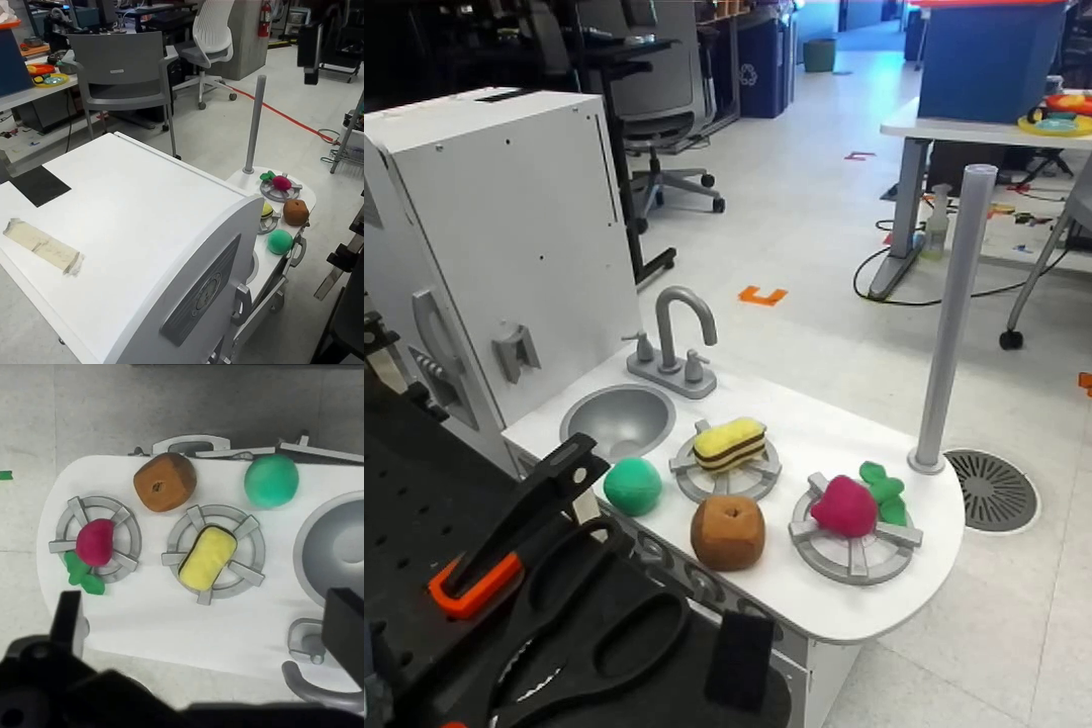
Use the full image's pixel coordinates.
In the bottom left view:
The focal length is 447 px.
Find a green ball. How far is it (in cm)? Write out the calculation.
Location: (271, 481)
Edges: (244, 481), (299, 481)
Span in pixels = 299 − 244 = 55 px
Physical span ≈ 6.5 cm
Distance from the camera = focal length × physical span / span in pixels = 447 × 6.5 / 55 = 52.8 cm
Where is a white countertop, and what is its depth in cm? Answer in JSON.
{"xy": [162, 623], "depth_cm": 67.2}
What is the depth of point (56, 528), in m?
0.69
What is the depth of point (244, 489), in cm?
57.8
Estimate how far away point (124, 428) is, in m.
1.09
